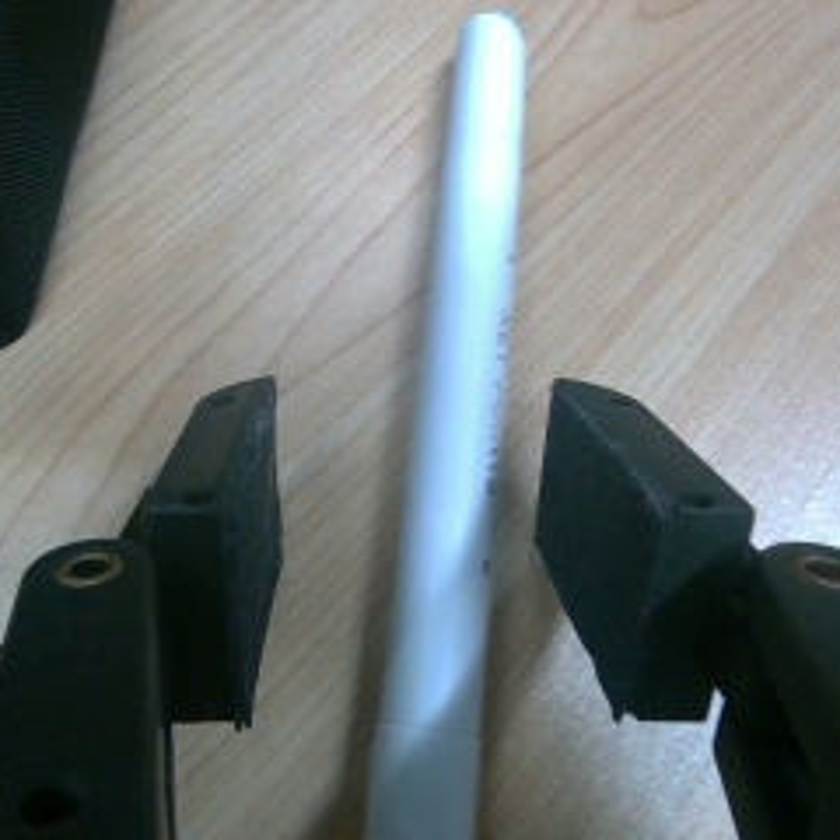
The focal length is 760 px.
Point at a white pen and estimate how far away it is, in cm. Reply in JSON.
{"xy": [428, 736], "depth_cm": 9.2}
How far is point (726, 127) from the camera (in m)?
0.138
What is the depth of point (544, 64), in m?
0.144
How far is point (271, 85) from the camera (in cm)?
14.1
